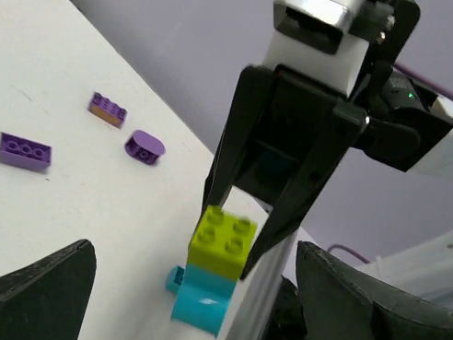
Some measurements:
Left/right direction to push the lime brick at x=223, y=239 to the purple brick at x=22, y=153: left.
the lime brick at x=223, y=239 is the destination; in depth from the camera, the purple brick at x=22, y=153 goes closer
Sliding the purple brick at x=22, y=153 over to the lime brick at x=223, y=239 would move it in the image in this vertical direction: down.
